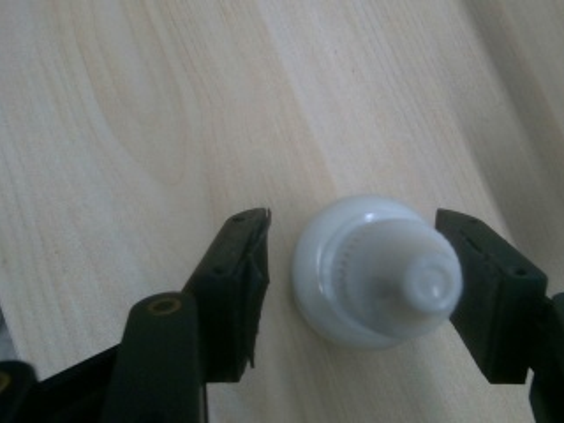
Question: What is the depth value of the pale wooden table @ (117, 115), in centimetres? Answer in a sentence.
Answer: The depth of the pale wooden table @ (117, 115) is 13.1 cm.

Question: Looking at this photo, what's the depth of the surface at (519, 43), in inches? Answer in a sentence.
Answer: The distance from the camera to the surface at (519, 43) is 5.0 in.

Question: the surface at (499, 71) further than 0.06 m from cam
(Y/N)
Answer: Y

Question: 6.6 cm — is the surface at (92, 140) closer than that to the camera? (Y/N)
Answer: N

